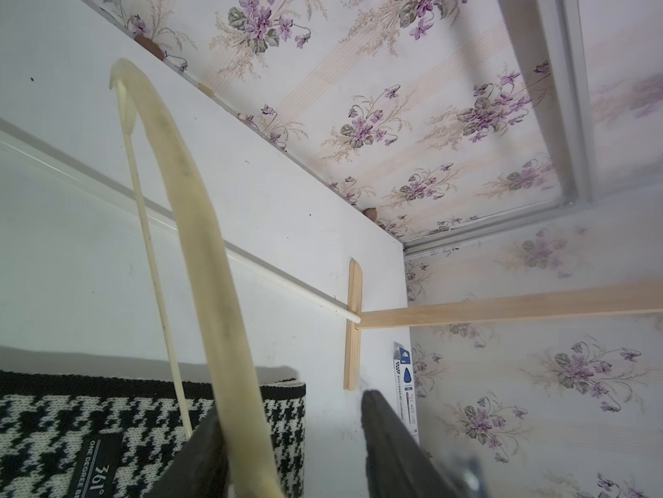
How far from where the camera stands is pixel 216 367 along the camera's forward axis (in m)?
0.079

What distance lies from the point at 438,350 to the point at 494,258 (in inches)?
10.23

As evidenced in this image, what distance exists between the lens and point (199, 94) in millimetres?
386

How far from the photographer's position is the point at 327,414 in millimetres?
443

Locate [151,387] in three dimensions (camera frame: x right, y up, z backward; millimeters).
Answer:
(-168, -120, -243)

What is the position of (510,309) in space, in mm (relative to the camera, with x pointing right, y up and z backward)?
(229, -73, -391)

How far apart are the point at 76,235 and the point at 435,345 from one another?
0.779 meters

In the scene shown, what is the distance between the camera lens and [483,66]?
0.427 metres

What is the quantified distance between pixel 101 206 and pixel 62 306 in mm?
97

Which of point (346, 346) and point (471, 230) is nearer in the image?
point (346, 346)

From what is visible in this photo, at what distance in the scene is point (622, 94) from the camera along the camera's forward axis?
468 millimetres

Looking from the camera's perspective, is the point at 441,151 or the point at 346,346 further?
the point at 441,151

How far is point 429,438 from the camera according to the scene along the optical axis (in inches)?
28.13

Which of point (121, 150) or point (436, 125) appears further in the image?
point (436, 125)

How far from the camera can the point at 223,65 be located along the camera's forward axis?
15.59 inches

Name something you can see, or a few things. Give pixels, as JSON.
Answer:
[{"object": "hanger", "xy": [202, 241]}]

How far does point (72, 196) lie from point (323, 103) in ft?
1.210

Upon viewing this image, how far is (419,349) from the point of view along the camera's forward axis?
79.2 cm
